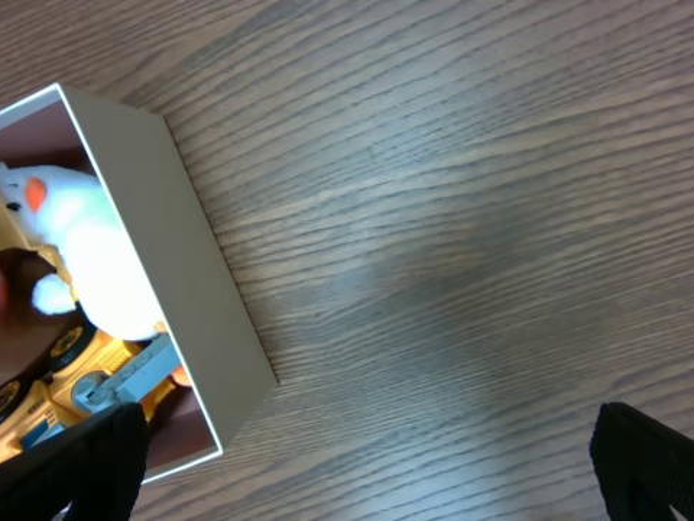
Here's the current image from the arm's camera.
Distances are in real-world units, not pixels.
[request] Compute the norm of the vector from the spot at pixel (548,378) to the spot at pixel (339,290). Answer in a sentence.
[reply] The segment joining the spot at pixel (548,378) and the spot at pixel (339,290) has a length of 5.6 inches.
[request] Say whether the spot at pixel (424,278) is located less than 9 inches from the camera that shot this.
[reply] No.
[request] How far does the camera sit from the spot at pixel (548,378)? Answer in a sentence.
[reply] In camera coordinates, the spot at pixel (548,378) has a depth of 11.4 inches.
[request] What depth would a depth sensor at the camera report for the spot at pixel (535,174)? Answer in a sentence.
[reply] The distance from the camera to the spot at pixel (535,174) is 10.8 inches.
